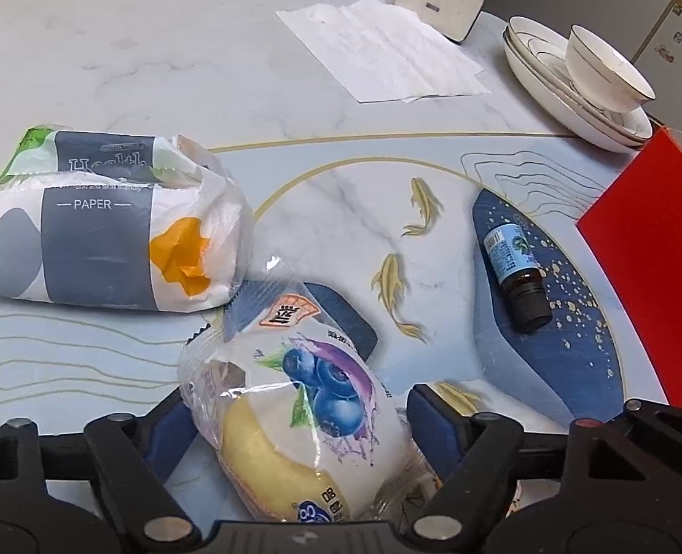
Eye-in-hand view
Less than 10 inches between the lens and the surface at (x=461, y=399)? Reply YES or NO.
YES
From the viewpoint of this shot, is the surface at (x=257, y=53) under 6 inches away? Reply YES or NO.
NO
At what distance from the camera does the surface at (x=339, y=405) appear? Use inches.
5 inches
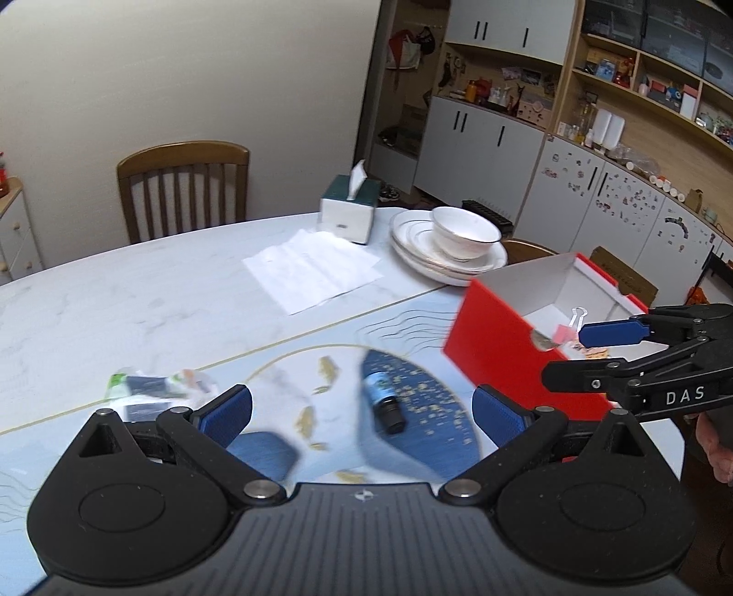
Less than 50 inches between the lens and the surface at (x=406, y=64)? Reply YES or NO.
NO
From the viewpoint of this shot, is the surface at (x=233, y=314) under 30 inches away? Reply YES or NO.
YES
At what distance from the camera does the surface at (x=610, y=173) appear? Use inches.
56 inches
